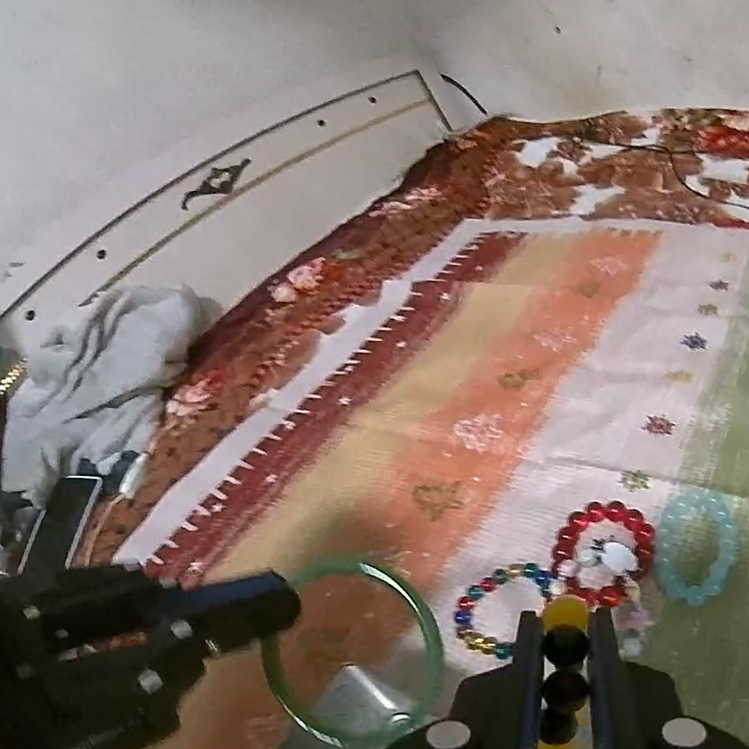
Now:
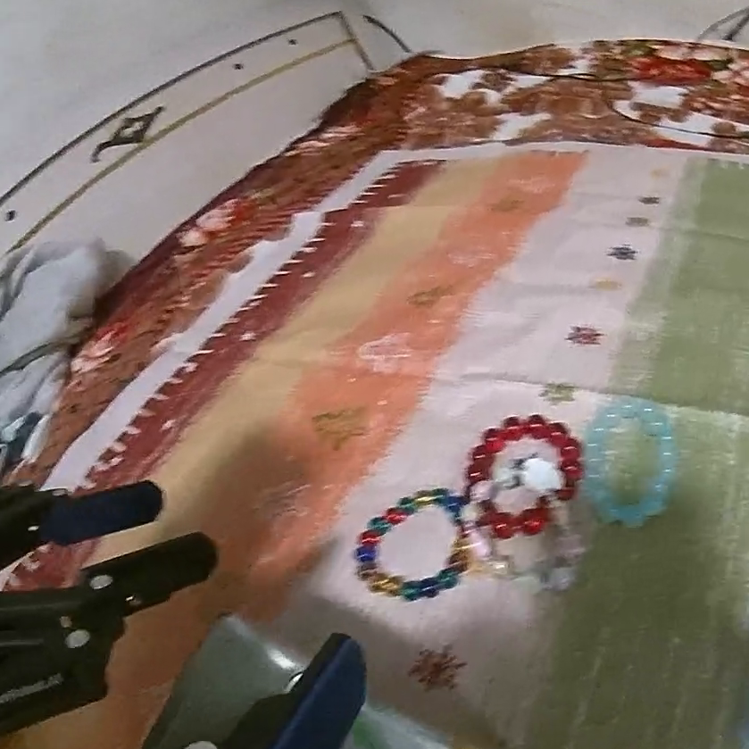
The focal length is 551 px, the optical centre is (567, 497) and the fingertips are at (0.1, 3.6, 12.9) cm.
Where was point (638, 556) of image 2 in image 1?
[697, 631]
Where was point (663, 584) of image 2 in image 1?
[717, 656]
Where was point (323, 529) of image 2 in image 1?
[424, 592]
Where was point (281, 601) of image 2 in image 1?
[386, 653]
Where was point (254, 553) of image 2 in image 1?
[359, 610]
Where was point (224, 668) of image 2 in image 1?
[341, 707]
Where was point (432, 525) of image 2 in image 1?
[522, 594]
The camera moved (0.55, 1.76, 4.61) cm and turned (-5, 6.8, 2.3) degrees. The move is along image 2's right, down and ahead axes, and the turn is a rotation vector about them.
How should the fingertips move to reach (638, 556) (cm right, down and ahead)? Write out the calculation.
Same point in image 1: (697, 631)
Lens distortion: too large to triangulate
Estimated depth ~ 25.9 cm
Right of the camera = (x - centre x) * depth / focal length = (638 - 567) * 25.9 / 551 = 3.3 cm
Down from the camera = (y - centre y) * depth / focal length = (556 - 497) * 25.9 / 551 = 2.8 cm
Offset = (right, down, depth) - fingertips = (3.3, 2.8, 25.9) - (0.1, 3.6, 12.9) = (3.2, -0.8, 13.0) cm
Between the fingers? no
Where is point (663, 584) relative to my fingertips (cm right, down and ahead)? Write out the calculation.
Same point in image 1: (717, 656)
Lens distortion: too large to triangulate
Estimated depth ~ 25.0 cm
Right of the camera = (x - centre x) * depth / focal length = (663 - 567) * 25.0 / 551 = 4.4 cm
Down from the camera = (y - centre y) * depth / focal length = (584 - 497) * 25.0 / 551 = 3.9 cm
Offset = (right, down, depth) - fingertips = (4.4, 3.9, 25.0) - (0.1, 3.6, 12.9) = (4.3, 0.3, 12.1) cm
Between the fingers? no
